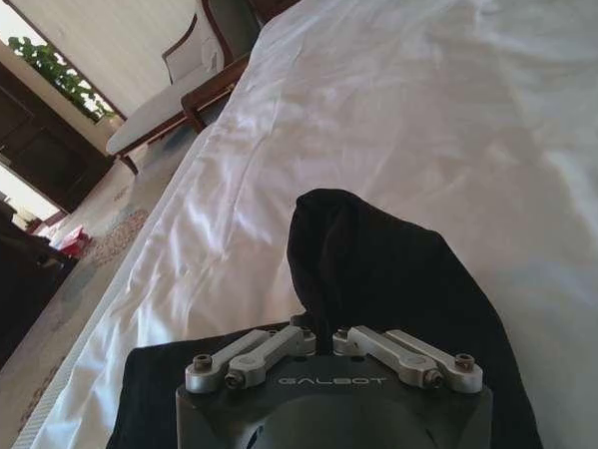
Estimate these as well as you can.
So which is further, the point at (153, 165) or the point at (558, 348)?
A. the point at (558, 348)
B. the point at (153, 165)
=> B
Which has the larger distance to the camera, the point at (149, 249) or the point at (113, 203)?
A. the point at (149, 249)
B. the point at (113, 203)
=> B
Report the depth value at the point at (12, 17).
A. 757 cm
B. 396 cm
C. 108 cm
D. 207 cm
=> B
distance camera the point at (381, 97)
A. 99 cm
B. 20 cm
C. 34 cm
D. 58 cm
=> D
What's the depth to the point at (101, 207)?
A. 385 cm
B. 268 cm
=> A
